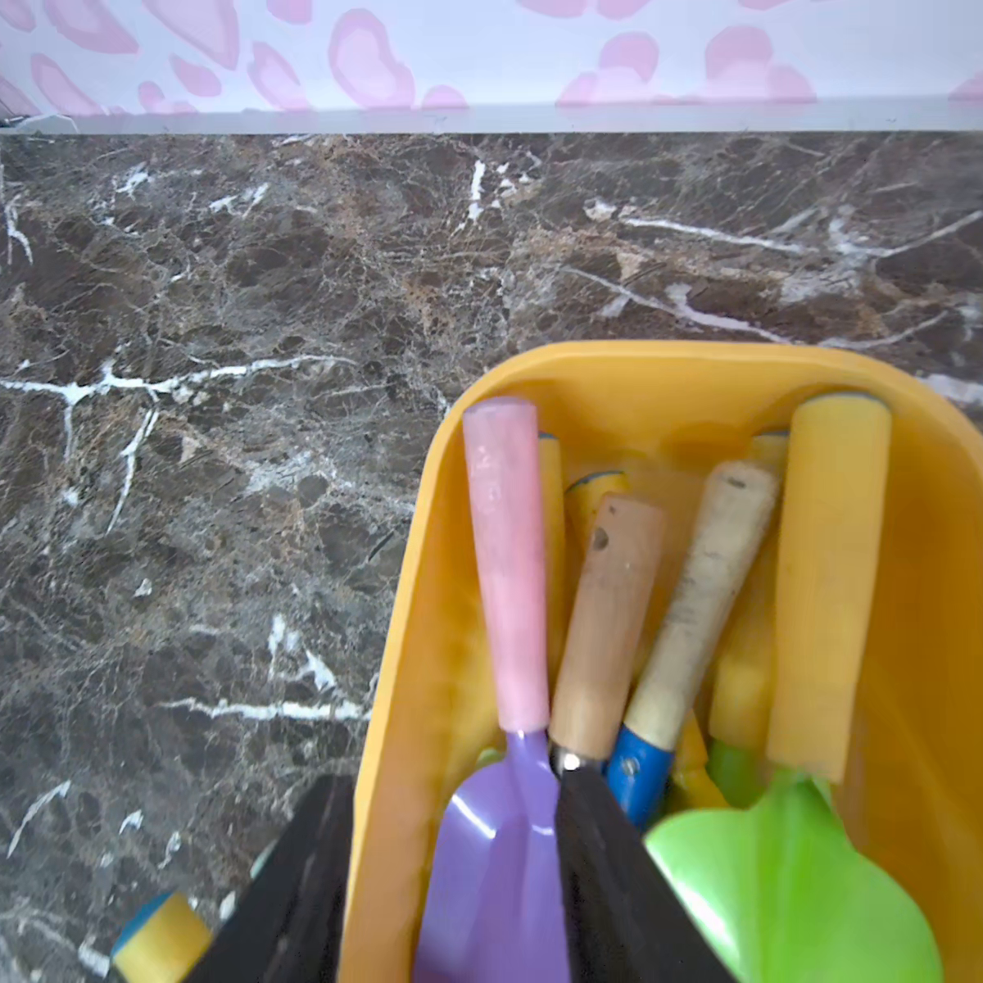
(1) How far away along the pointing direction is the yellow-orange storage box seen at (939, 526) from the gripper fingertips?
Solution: Approx. 7.9 centimetres.
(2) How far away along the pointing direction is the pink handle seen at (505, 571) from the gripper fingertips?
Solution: Approx. 8.7 centimetres.
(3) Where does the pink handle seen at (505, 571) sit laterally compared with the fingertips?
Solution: Around 1.9 centimetres right.
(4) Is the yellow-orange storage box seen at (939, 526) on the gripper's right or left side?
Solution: Going by the photo, right.
